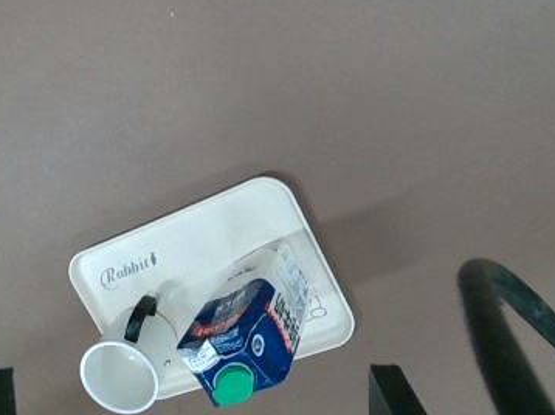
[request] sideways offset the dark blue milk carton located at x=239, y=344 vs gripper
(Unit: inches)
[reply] Roughly 0.8 inches to the right for the dark blue milk carton located at x=239, y=344.
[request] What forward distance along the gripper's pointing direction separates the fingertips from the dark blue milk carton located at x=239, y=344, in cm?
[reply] 29.9 centimeters or so.
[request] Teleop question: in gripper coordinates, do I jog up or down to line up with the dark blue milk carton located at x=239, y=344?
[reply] To aim directly at the dark blue milk carton located at x=239, y=344, the end effector must shift, in its own frame, down.
